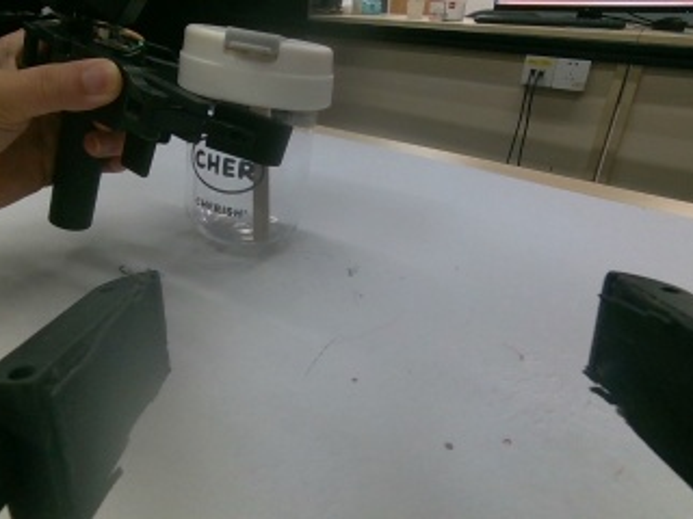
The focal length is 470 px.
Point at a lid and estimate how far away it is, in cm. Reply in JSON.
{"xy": [245, 68], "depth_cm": 22.4}
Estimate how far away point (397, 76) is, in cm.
153.2
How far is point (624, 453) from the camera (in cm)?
16.9
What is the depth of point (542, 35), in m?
1.284
